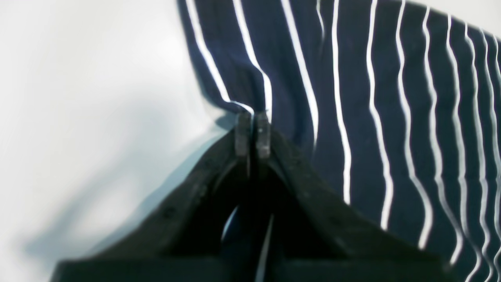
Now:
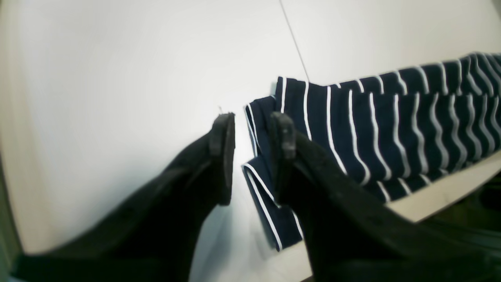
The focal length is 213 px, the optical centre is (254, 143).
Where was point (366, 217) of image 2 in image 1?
on the gripper
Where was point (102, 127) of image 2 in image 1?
out of view
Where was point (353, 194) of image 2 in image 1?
on the gripper
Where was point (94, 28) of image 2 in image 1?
out of view
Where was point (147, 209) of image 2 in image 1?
on the gripper
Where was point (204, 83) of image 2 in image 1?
out of view
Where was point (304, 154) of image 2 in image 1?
on the gripper
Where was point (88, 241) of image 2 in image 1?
on the gripper
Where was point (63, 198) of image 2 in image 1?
out of view
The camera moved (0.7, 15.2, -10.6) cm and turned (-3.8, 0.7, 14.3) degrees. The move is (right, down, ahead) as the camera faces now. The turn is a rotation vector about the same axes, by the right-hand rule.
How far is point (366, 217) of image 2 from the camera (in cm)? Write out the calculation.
Same point in image 1: it moves with the camera, so can't triangulate
Depth: about 5.5 cm
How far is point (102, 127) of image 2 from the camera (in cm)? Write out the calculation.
Same point in image 1: out of view, so can't triangulate
Depth: about 19.2 cm
